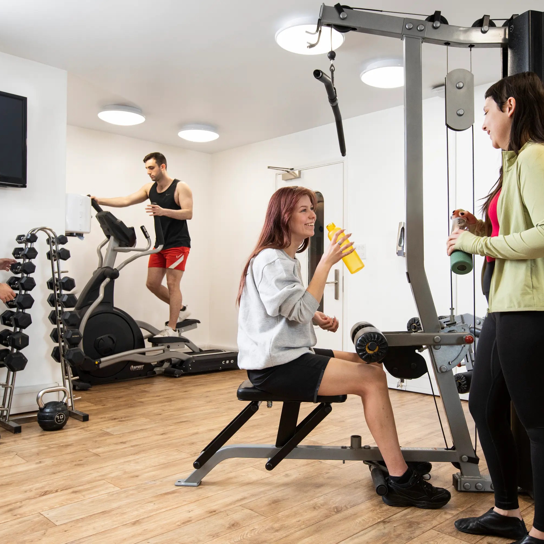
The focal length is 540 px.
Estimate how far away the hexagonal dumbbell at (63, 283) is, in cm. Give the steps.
Edges: (46, 282), (75, 284)
True size ≈ 16.8 cm
Size in pixels = sqrt((75 - 46)^2 + (284 - 282)^2) = 29 px
Distance from the camera = focal length * true size / size in pixels = 540 * 16.8 / 29 = 312.8 cm
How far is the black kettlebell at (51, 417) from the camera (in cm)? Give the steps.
Edges: (36, 415), (69, 415)
True size ≈ 17.3 cm
Size in pixels = 69 - 36 = 33 px
Distance from the camera = focal length * true size / size in pixels = 540 * 17.3 / 33 = 283.1 cm
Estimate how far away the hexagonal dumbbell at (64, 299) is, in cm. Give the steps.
Edges: (47, 300), (77, 300)
True size ≈ 18.1 cm
Size in pixels = 77 - 47 = 30 px
Distance from the camera = focal length * true size / size in pixels = 540 * 18.1 / 30 = 325.8 cm
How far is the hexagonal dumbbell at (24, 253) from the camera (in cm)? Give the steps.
Edges: (12, 253), (37, 253)
True size ≈ 14.4 cm
Size in pixels = 37 - 12 = 25 px
Distance from the camera = focal length * true size / size in pixels = 540 * 14.4 / 25 = 311.0 cm
